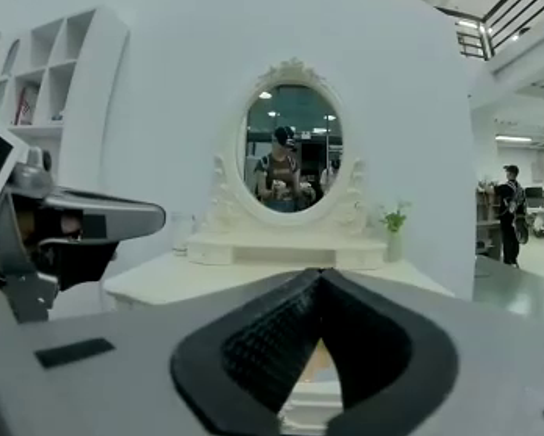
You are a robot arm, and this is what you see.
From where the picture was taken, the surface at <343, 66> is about 33.7 in away.
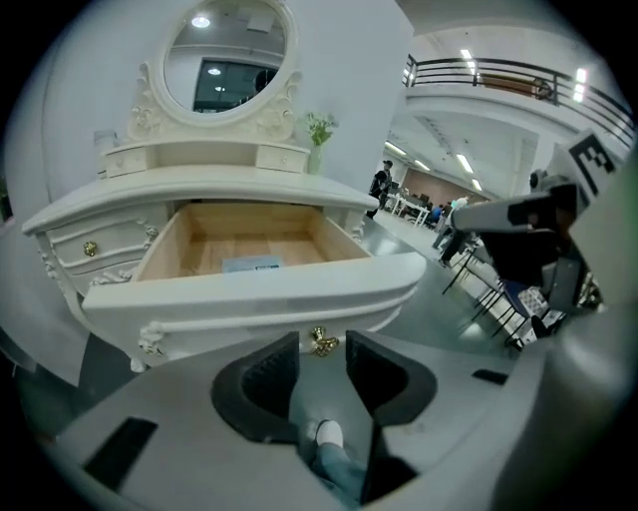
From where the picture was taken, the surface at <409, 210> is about 186.5 in away.
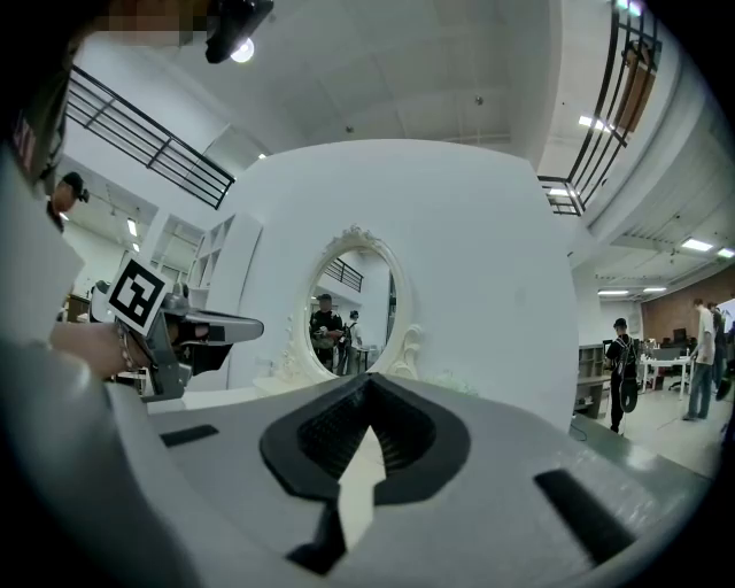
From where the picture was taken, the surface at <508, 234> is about 21.5 in away.
